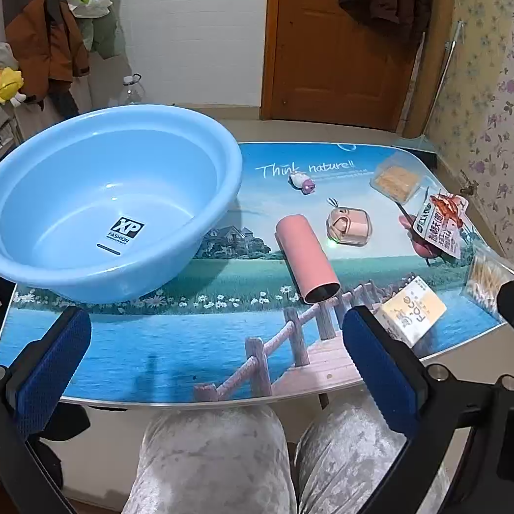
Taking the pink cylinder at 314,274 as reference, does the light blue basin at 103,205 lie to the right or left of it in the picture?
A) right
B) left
B
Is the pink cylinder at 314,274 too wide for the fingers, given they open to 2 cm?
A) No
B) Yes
B
